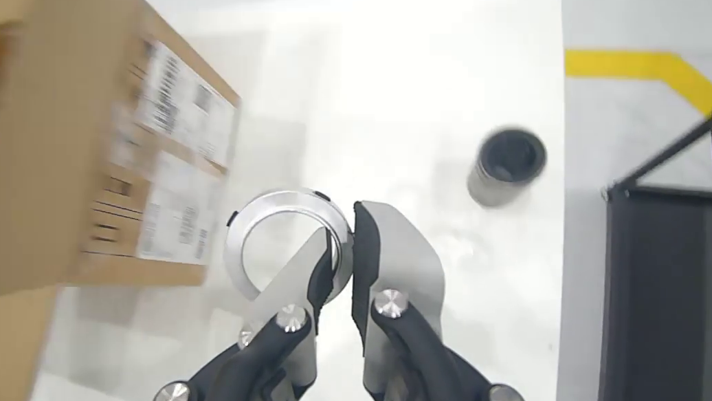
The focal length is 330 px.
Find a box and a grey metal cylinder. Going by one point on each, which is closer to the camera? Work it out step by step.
Box: pixel (71, 148), depth ≈ 19.4 cm
Grey metal cylinder: pixel (511, 158), depth ≈ 25.3 cm
Compare the depths: 19.4 < 25.3
Answer: box
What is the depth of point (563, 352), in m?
0.783
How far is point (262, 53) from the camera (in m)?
0.419
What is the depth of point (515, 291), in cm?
29.8
